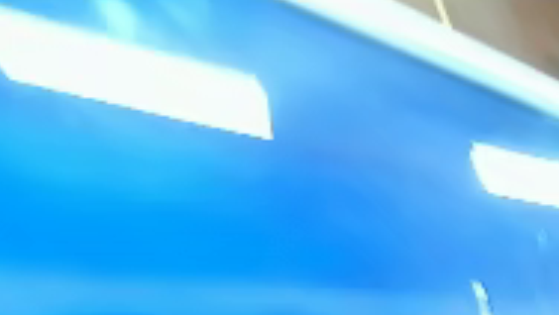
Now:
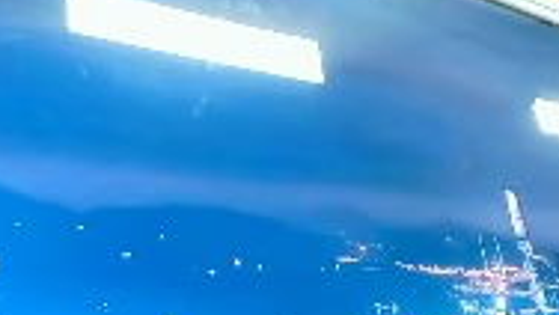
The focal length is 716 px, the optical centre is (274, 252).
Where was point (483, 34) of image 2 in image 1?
[445, 112]
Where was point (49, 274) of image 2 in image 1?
out of view
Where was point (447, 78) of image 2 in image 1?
[411, 160]
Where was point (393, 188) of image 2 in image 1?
[358, 285]
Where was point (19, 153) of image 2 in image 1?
out of view
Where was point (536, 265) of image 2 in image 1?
out of view
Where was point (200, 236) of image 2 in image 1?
out of view
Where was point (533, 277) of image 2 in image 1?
out of view
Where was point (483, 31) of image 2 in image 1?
[445, 109]
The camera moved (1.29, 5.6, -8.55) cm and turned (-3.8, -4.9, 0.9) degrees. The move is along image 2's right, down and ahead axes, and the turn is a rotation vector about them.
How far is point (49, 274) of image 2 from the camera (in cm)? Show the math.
Match in image 1: out of view, so can't triangulate
Depth ~ 54.8 cm
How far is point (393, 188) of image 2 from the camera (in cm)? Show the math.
Match in image 1: (358, 285)
Lens distortion: small
With the camera's turn undone = (358, 285) rotated by (3.8, 4.9, -0.9) degrees = (421, 236)
Disparity in y = 236 - 188 = 48 px
Pixels from centre = 236 - 252 = -16 px
Depth = (focal length * move down - pixels from centre * move ahead) / disparity = (716 * 5.6 - (-16) * (-8.55)) / 48 = (4009.6 - 136.8) / 48 = 3872.8 / 48 = 80.7 cm
